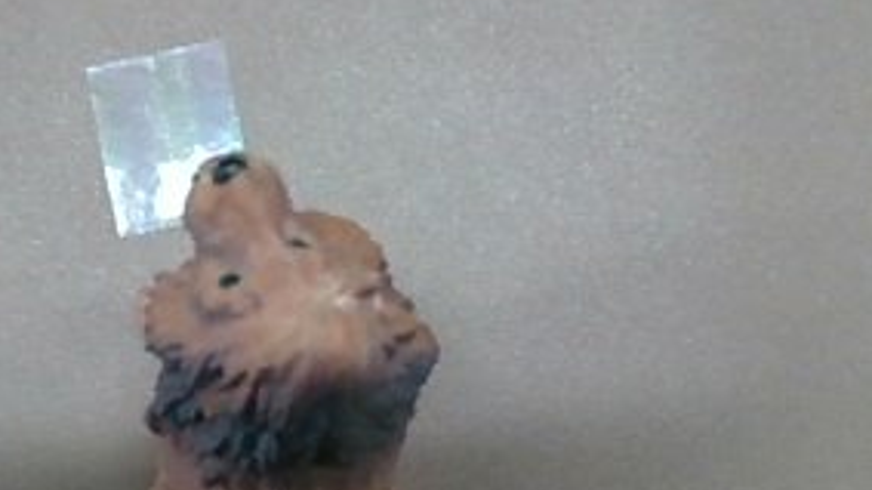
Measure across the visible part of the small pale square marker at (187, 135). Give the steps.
True size ≈ 2.4 cm
Endpoints: (99, 153), (238, 125)
Size in pixels = √((238 - 99)² + (153 - 125)²) = 142 px
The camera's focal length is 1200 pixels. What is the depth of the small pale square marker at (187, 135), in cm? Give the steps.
Distance = focal length · true size / size in pixels = 1200 · 2.4 / 142 = 20.3 cm
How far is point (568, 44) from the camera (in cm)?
20.4
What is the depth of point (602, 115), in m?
0.203
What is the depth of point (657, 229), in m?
0.202
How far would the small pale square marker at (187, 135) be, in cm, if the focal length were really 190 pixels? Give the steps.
Distance = focal length · true size / size in pixels = 190 · 2.4 / 142 = 3.2 cm
